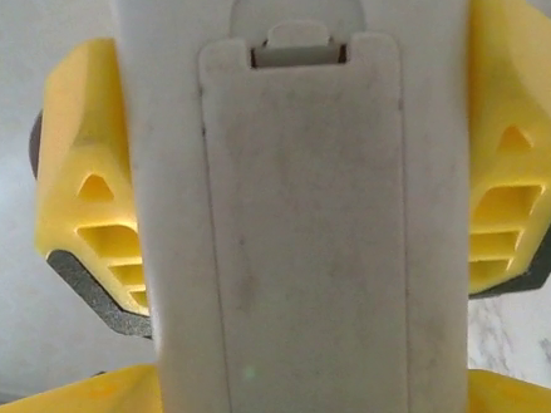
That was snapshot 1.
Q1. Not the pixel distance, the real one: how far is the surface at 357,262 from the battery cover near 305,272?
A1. Around 0.7 centimeters.

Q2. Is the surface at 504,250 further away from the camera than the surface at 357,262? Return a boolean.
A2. True

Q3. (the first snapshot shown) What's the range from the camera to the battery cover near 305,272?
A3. Around 6.3 centimeters.

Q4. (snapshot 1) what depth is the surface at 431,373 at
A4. Around 6.9 centimeters.

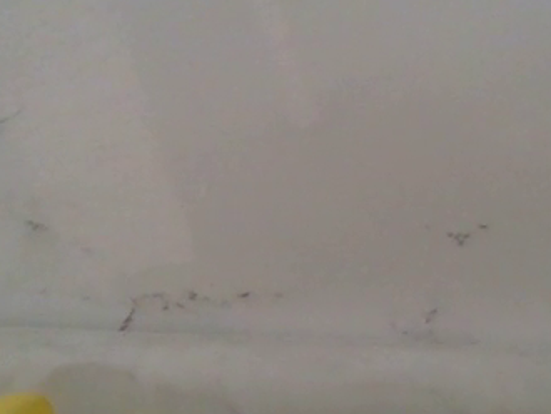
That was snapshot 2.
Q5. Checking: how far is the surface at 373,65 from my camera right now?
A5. Around 10.8 centimeters.

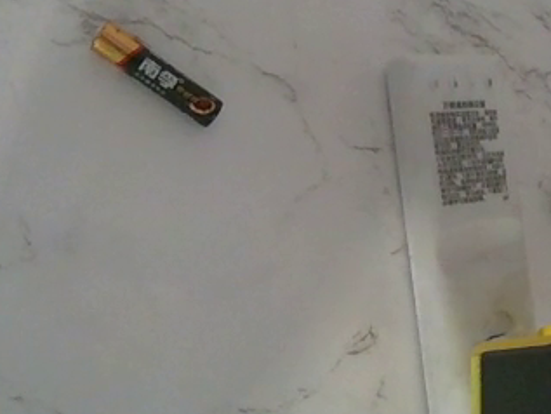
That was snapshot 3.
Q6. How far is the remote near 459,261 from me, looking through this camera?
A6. Around 24.2 centimeters.

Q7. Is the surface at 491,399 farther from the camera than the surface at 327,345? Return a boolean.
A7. False

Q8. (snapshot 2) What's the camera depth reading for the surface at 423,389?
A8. Around 9.8 centimeters.

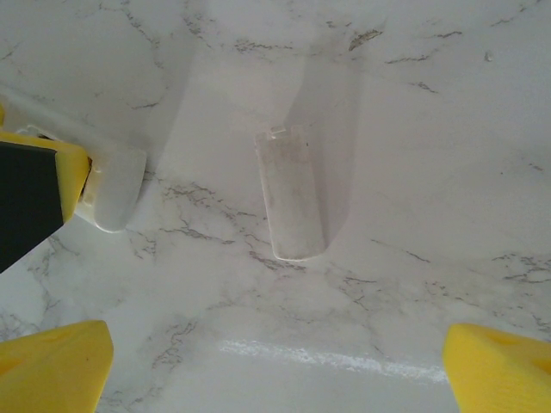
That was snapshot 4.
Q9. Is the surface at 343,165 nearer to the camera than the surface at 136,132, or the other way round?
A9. The surface at 343,165.

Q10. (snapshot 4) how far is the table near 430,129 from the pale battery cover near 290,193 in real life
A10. Around 6.4 centimeters.

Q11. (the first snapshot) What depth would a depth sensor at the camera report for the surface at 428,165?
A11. Around 6.2 centimeters.

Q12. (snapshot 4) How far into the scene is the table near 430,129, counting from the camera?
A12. Around 13.8 centimeters.

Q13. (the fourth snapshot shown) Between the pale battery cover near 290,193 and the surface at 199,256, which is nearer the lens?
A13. The pale battery cover near 290,193.

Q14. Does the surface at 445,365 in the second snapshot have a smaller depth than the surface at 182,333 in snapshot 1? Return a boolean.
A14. False

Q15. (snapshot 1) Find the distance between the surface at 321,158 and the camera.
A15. Around 6.0 centimeters.

